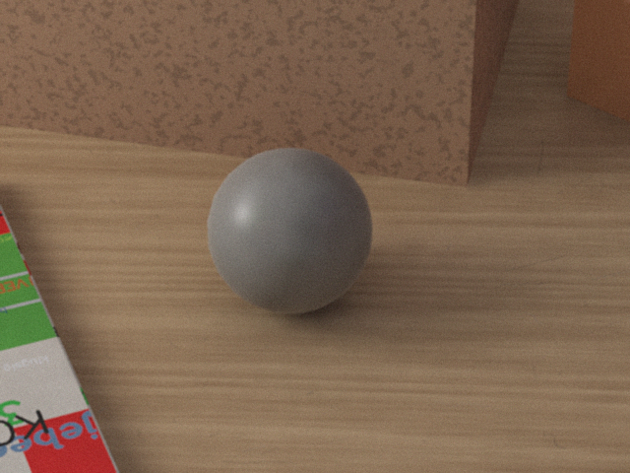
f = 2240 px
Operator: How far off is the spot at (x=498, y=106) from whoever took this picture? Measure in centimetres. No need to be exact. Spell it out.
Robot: Eighty-seven centimetres
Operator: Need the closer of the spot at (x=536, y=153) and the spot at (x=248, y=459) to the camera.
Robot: The spot at (x=248, y=459)
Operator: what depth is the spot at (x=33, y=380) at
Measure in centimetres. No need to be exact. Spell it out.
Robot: Seventy-four centimetres
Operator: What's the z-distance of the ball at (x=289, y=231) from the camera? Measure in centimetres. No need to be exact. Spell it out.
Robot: Seventy-four centimetres
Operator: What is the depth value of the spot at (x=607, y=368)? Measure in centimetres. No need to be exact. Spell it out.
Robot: Seventy-five centimetres
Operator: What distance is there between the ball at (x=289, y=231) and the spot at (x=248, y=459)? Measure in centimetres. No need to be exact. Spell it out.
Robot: Eight centimetres
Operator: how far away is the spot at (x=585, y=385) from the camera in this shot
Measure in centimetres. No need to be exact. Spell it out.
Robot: Seventy-five centimetres
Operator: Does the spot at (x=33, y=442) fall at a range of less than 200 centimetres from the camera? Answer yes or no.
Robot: Yes
